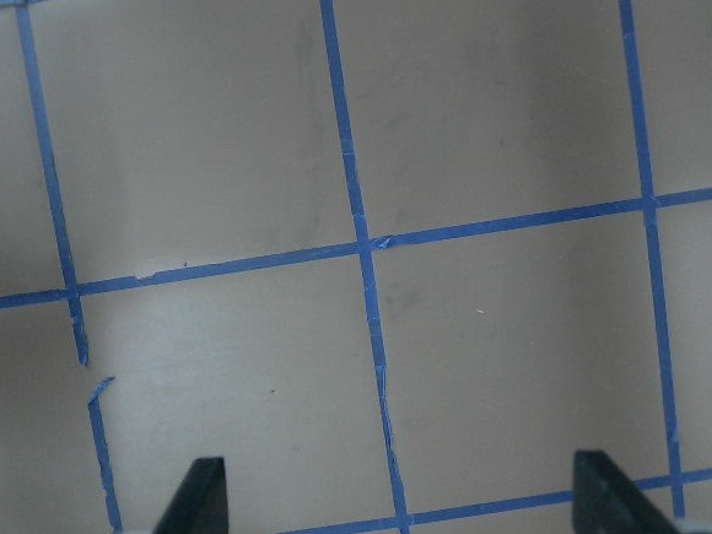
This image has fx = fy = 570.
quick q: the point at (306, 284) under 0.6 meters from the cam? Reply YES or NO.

YES

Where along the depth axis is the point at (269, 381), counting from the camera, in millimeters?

Close to 477 millimeters.

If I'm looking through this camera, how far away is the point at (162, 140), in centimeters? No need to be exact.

I'd say 46 centimeters.

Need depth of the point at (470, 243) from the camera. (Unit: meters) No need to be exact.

Roughly 0.47 meters.

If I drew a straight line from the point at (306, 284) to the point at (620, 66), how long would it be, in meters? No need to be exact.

About 0.31 meters.

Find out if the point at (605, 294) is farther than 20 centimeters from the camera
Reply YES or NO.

YES

